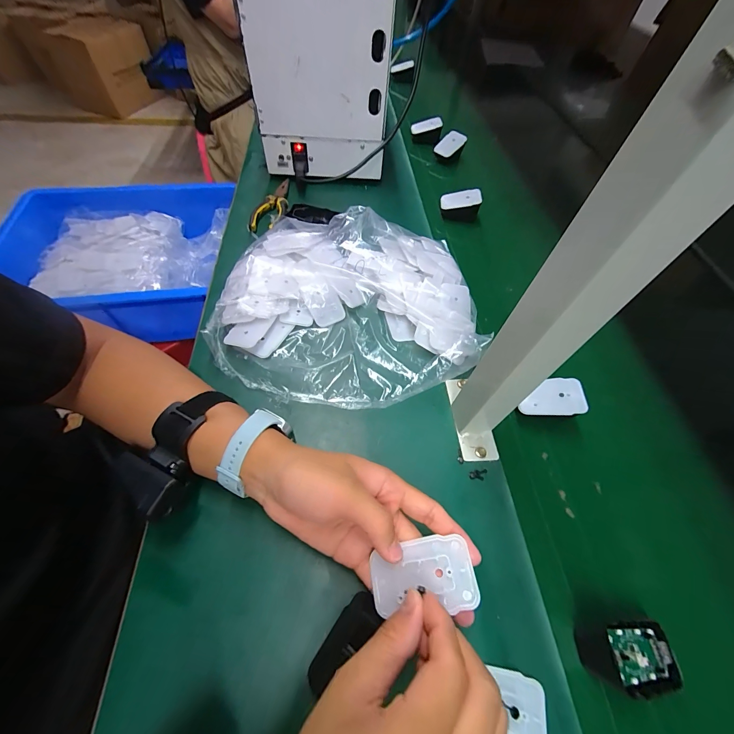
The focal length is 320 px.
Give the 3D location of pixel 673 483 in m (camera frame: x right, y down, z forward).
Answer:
(0.337, 0.128, 0.351)

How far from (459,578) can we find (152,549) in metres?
0.258

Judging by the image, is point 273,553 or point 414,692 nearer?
point 414,692

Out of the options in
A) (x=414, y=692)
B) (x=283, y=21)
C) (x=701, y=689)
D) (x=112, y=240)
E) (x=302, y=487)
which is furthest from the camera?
(x=112, y=240)

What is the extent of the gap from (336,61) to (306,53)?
43 millimetres

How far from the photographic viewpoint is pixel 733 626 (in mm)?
291

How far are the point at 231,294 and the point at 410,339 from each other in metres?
0.232

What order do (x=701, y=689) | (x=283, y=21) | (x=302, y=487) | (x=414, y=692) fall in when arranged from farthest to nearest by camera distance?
(x=283, y=21)
(x=701, y=689)
(x=302, y=487)
(x=414, y=692)

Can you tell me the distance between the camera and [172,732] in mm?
216

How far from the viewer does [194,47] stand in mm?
1038

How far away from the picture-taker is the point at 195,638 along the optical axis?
0.811 feet

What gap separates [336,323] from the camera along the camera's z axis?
1.390 ft

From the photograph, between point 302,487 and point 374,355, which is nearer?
point 302,487

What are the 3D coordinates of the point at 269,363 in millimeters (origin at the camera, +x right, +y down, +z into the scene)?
(-116, -4, 376)

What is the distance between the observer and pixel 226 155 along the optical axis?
121.6 centimetres

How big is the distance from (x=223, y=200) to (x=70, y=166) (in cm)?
205.7

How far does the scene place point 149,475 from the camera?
260 millimetres

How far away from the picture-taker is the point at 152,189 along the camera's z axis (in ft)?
2.559

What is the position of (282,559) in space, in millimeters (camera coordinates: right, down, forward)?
(-76, 172, 285)

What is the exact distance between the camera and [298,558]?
286mm

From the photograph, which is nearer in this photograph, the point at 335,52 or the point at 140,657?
the point at 140,657

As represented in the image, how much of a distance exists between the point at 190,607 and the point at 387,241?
1.511ft

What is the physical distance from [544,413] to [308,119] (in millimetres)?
573
